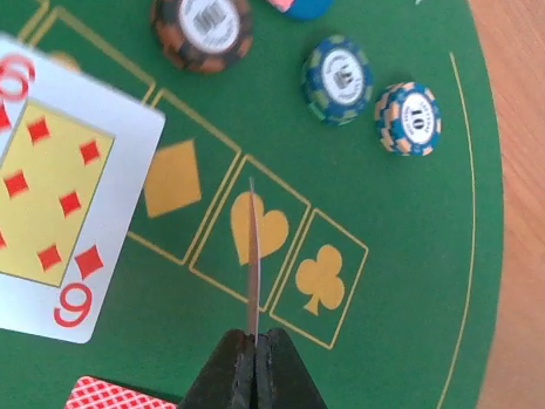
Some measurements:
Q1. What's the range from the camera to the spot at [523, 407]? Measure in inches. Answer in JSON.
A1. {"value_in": 13.1}

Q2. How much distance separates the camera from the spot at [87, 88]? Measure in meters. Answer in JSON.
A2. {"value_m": 0.159}

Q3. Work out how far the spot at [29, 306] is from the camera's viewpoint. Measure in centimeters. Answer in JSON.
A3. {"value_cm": 14.7}

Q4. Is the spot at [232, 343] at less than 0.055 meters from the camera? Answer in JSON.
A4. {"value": false}

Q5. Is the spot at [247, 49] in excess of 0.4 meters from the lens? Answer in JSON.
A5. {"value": false}

